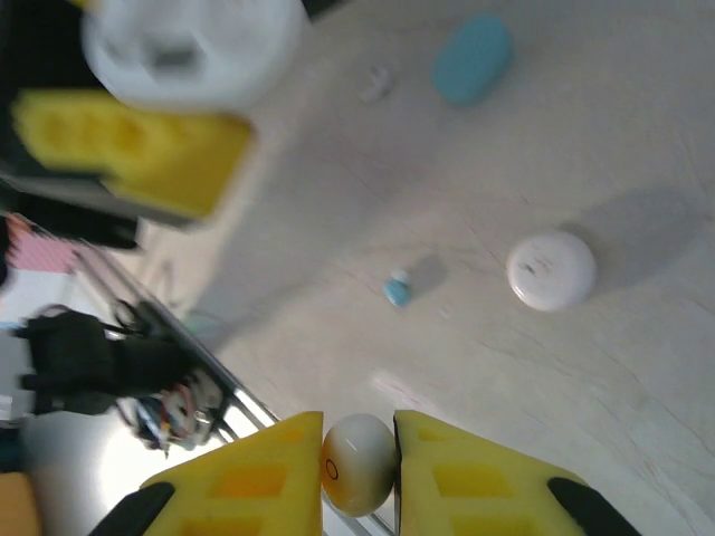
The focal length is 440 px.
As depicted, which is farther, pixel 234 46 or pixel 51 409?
pixel 51 409

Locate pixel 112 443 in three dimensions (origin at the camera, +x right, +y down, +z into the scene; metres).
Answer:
(-0.306, 0.222, 0.554)

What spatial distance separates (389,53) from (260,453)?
0.372 meters

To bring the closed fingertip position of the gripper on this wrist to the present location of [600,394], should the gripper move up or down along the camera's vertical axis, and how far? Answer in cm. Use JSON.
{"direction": "down", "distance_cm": 3.8}

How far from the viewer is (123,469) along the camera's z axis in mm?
533

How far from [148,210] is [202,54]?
51 millimetres

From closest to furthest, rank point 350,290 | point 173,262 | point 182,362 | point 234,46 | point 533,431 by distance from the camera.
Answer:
point 234,46, point 533,431, point 350,290, point 182,362, point 173,262

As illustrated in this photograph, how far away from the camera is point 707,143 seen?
0.240 metres

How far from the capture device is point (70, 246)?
671 millimetres

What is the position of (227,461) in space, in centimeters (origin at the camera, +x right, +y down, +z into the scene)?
(-2.0, 3.1, 7.0)

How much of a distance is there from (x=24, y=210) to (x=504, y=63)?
0.963 ft

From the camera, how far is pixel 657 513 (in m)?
0.234

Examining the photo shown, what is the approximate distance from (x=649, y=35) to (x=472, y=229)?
0.155 metres

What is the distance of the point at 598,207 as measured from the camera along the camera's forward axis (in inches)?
10.52

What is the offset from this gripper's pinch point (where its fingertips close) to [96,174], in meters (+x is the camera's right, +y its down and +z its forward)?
(-0.069, -0.060, 0.022)

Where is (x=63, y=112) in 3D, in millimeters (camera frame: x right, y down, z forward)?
(-79, -43, 119)

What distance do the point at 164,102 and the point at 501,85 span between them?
0.270m

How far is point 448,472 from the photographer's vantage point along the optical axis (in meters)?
0.070

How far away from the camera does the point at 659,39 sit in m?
0.258

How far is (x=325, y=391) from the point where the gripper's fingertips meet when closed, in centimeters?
28.7

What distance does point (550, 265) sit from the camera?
0.852 ft

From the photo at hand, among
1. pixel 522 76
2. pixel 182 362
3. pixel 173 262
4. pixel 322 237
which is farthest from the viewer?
pixel 173 262

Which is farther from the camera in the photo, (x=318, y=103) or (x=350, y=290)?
(x=318, y=103)

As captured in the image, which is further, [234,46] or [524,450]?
[524,450]

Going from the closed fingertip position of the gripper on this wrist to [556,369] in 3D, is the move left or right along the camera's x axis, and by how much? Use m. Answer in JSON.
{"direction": "right", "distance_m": 0.125}

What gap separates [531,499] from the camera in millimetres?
58

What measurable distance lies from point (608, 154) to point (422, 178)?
125 millimetres
